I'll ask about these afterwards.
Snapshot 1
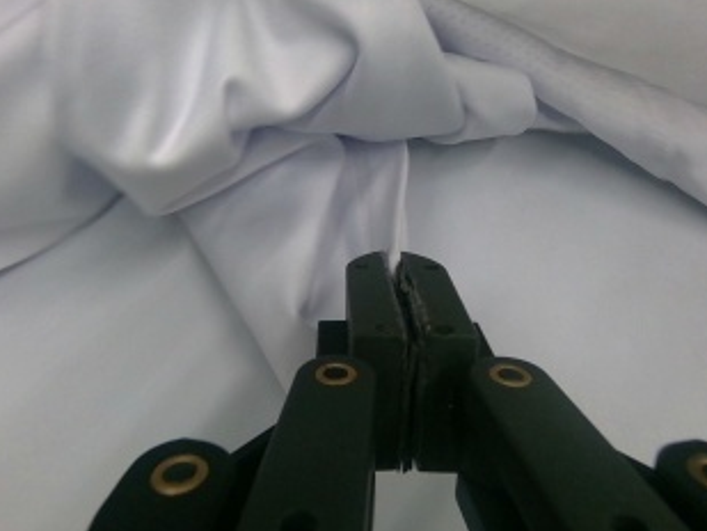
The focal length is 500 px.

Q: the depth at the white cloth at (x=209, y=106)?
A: 10.8 centimeters
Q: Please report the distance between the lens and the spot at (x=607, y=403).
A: 11.0 centimeters
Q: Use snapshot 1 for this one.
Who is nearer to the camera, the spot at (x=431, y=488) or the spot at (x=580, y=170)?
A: the spot at (x=431, y=488)
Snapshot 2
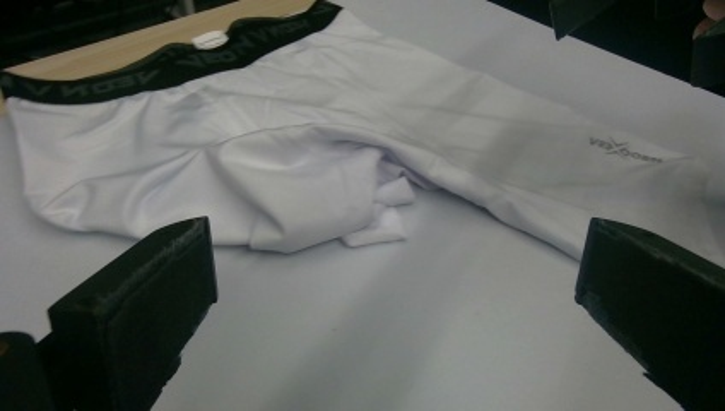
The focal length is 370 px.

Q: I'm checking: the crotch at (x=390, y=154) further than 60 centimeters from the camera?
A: nope
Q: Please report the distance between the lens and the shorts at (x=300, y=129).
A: 24.0 centimeters
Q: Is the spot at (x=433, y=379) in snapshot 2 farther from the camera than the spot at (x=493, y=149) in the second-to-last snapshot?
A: yep
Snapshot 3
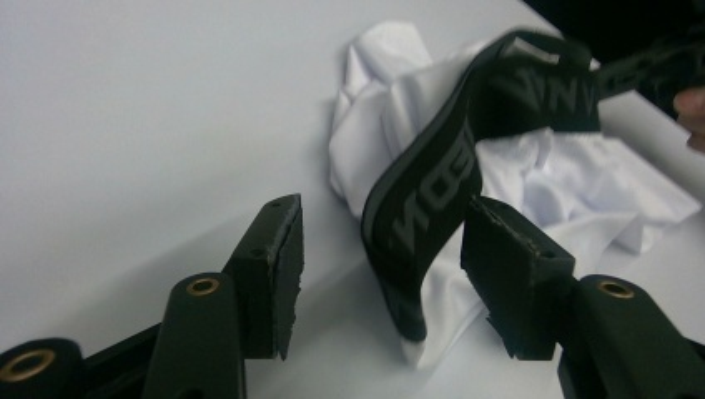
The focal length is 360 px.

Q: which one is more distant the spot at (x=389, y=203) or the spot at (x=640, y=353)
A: the spot at (x=389, y=203)
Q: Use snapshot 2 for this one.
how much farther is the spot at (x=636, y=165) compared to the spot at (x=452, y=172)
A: 7.7 centimeters
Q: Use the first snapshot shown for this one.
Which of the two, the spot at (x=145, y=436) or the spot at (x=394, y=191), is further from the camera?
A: the spot at (x=394, y=191)
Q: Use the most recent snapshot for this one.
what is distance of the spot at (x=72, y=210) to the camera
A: 12.4 centimeters
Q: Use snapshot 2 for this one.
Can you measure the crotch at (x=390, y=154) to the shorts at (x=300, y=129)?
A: 6.4 centimeters
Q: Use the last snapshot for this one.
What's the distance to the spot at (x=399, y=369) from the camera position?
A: 13.6 centimeters
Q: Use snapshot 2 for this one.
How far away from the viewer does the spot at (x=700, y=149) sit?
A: 36.4 centimeters
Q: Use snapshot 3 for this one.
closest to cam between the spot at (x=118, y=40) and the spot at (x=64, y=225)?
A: the spot at (x=64, y=225)
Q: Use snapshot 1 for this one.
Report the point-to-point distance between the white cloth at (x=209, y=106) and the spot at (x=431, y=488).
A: 9.0 centimeters
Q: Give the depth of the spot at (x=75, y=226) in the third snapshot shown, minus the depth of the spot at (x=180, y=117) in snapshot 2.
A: -16.1 centimeters
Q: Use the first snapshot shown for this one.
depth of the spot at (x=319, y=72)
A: 10.5 centimeters
